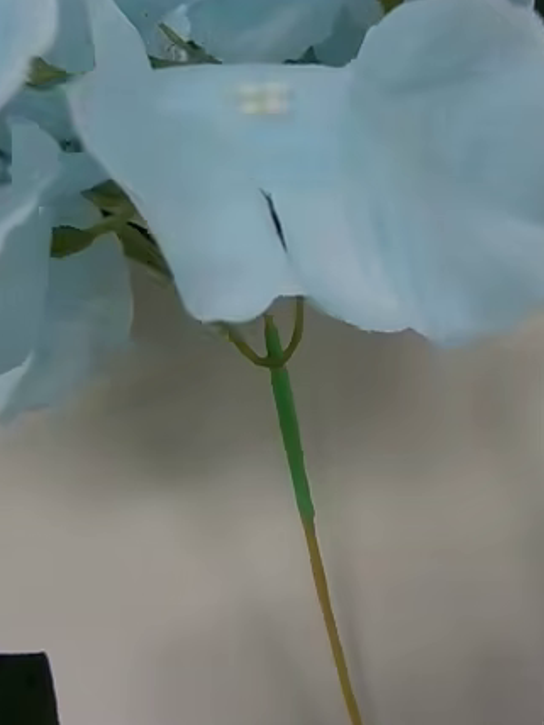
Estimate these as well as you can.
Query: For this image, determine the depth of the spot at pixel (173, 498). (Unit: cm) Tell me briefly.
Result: The spot at pixel (173, 498) sits about 17.8 cm away.
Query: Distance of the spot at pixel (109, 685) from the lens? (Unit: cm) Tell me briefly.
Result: 17.7 cm.
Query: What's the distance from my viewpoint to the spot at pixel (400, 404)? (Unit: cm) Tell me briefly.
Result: I'd estimate 18.2 cm.
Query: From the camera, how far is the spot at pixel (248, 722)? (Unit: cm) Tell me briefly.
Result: Roughly 18.1 cm from the viewpoint.
